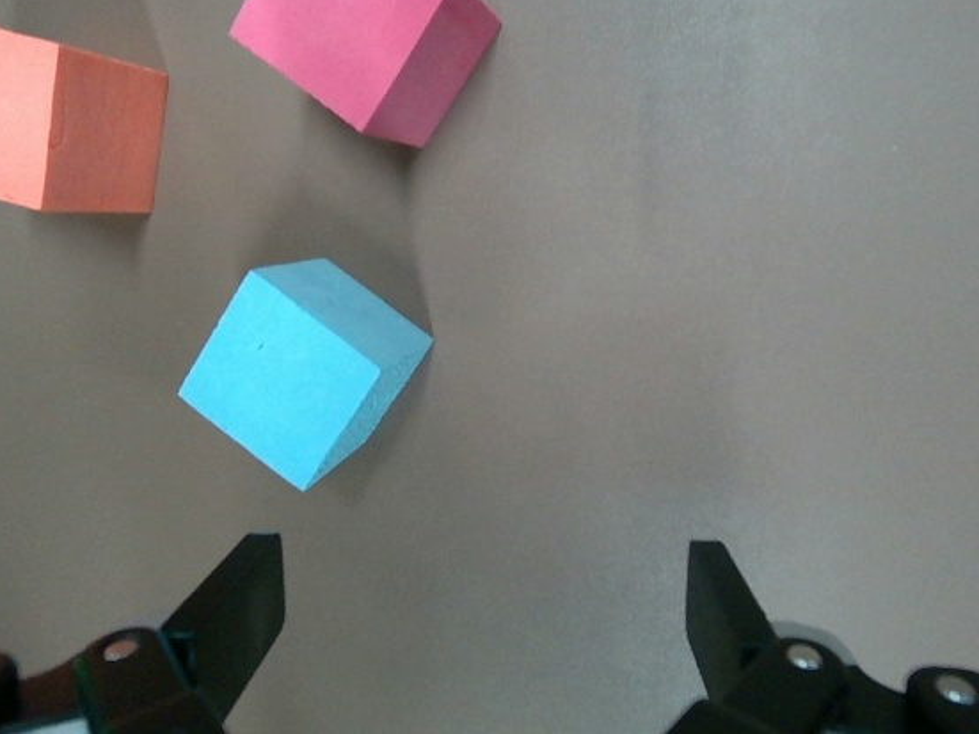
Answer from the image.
Input: If the light blue block at (304, 361) stays put and the orange block at (59, 121) is nudged sideways toward it, is the orange block at (59, 121) nudged left or right?
A. right B. left
Output: A. right
Input: If I nudge the orange block at (59, 121) closer to the pink block at (352, 9), which way does it travel in the photo, left or right?
A. right B. left
Output: A. right
Input: Which of the light blue block at (304, 361) or the orange block at (59, 121) survives longer if the picture is cropped upward from its bottom?
A. the orange block B. the light blue block
Output: A. the orange block
Input: With y growing downward, would a filter keeping objects whose y is smaller than the y of the orange block at (59, 121) keep the pink block at (352, 9)?
A. yes B. no
Output: A. yes
